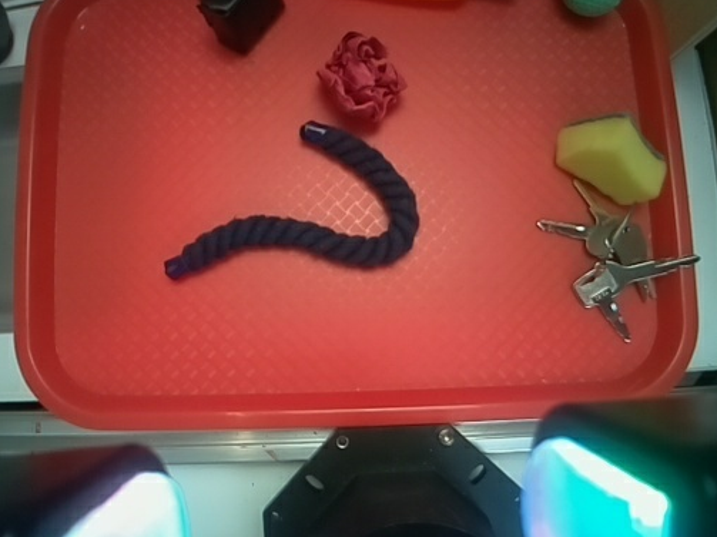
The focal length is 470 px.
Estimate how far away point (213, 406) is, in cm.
26.9
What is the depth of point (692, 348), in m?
0.274
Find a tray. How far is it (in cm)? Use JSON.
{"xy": [73, 328], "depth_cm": 27.7}
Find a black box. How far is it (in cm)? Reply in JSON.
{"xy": [241, 2], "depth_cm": 25.5}
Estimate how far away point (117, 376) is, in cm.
27.6
